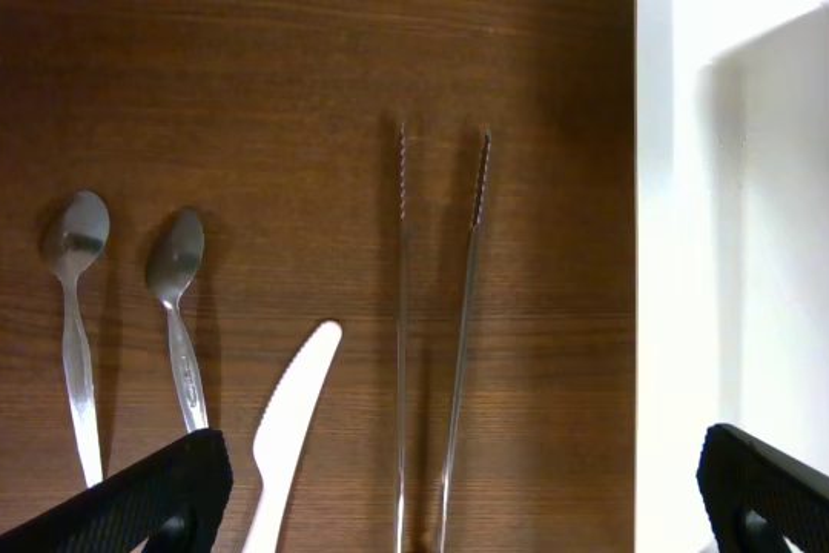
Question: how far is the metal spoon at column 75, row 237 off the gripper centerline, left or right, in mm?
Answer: Around 182 millimetres left.

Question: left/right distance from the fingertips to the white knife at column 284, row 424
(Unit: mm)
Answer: Best guess: 87 millimetres left.

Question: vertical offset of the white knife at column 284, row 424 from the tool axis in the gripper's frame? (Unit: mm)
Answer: It's 96 millimetres down.

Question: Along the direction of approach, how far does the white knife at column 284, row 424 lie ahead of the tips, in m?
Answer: Roughly 0.112 metres ahead of the tips.

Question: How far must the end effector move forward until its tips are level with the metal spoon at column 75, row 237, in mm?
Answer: Roughly 143 millimetres ahead of the tips.

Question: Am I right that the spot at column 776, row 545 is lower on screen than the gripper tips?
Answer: Yes.

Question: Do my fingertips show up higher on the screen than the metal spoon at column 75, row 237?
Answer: No.

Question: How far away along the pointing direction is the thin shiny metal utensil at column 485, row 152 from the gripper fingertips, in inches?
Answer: It's 7.1 inches.

